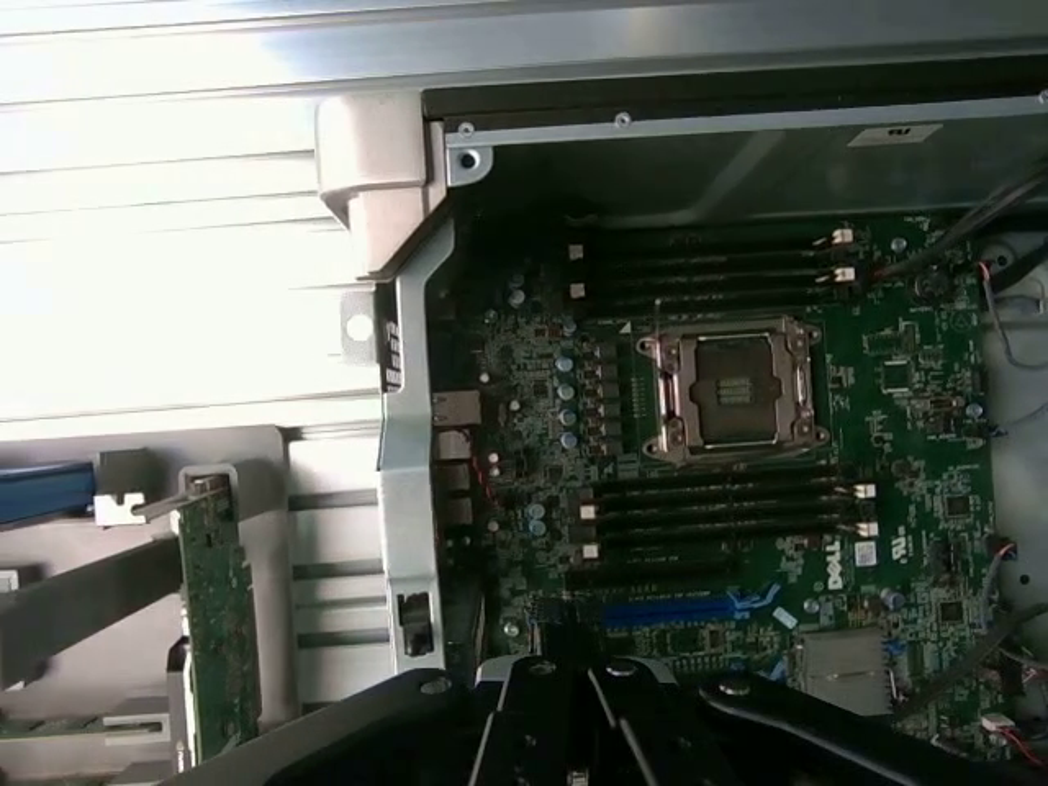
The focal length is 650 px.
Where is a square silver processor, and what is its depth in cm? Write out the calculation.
Pixel: (732, 380)
Opposite edges: (659, 396), (811, 383)
Apparent span = sqrt((811 - 659)**2 + (396 - 383)**2) = 153 px
Actual span ~ 8.4 cm
Distance = focal length * actual span / apparent span = 650 * 8.4 / 153 = 35.7 cm
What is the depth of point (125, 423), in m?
0.367
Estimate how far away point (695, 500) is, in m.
0.350
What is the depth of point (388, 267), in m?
0.209
